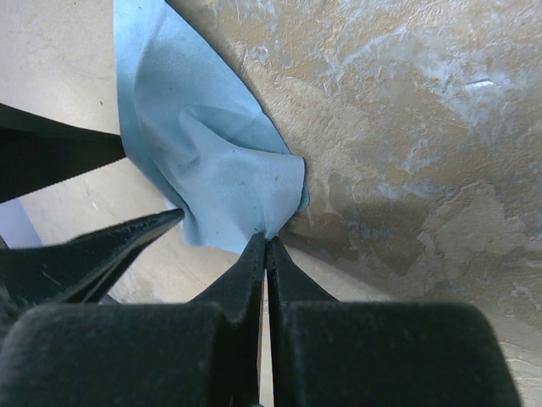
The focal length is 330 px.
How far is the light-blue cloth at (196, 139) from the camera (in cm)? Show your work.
Physical size ~ 11.7 cm
Edges: (113, 34), (273, 237)
Size in the image = sqrt((273 - 113)**2 + (237 - 34)**2) = 258 px
Depth = focal length * physical size / size in the image = 330 * 11.7 / 258 = 15.0 cm
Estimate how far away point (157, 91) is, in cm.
14.8
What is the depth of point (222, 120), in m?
0.138
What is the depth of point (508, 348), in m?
0.108
